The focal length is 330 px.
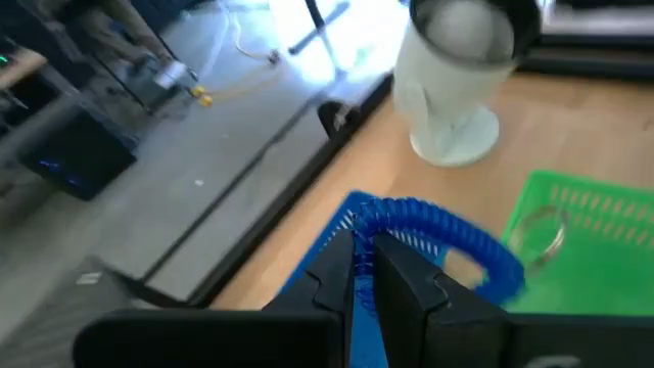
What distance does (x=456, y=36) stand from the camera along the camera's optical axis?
0.894 ft

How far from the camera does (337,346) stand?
0.04 metres

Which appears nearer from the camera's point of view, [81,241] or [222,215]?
[222,215]

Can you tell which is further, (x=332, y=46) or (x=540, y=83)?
(x=332, y=46)

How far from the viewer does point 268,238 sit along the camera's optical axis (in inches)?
16.28

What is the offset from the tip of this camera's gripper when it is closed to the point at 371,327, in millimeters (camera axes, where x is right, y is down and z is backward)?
(28, 110, -194)

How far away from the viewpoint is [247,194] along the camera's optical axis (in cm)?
178.6

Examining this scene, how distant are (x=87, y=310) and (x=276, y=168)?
162.7cm

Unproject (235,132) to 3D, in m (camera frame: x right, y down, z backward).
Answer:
(-0.635, -0.368, -2.226)

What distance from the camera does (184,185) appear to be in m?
2.05

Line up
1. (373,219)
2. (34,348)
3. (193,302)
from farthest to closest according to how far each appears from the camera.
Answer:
(193,302) → (34,348) → (373,219)

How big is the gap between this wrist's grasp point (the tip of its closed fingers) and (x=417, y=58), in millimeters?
229

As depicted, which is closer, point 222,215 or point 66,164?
point 222,215

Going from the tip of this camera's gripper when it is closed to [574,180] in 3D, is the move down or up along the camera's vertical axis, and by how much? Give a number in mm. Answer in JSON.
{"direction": "up", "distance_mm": 24}

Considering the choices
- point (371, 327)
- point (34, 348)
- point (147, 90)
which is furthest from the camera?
point (147, 90)

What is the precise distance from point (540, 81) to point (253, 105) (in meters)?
2.15

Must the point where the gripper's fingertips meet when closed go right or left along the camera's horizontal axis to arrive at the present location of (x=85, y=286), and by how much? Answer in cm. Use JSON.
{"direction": "left", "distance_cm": 18.8}

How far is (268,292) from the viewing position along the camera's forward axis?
36.5 cm

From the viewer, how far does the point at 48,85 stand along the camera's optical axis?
2263 millimetres

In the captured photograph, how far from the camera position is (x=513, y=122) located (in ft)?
1.28

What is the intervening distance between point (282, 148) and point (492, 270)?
1872mm

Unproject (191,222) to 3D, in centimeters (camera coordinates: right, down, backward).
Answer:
(-75.9, 19.3, -181.1)

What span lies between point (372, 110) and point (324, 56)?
212.4 centimetres

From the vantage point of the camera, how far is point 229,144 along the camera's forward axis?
215.3cm

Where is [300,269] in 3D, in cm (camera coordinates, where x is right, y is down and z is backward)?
(-2.7, 7.6, -30.6)

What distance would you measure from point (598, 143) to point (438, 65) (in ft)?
0.67

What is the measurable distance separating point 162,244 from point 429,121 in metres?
1.80
